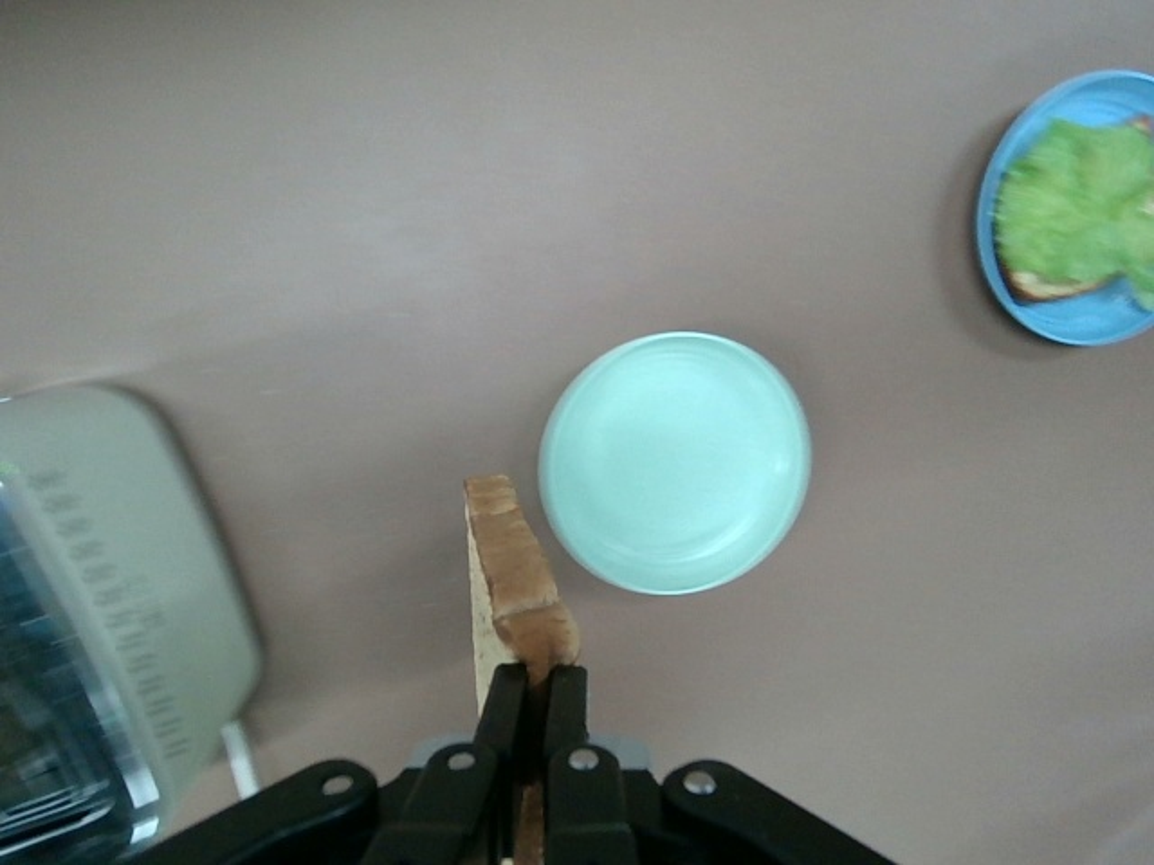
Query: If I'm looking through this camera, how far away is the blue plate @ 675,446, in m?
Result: approx. 0.534 meters
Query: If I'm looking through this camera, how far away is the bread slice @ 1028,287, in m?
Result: approx. 0.532 meters
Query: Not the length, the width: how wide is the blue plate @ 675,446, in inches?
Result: approx. 8.1 inches
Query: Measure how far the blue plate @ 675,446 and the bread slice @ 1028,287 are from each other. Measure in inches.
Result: approx. 11.7 inches
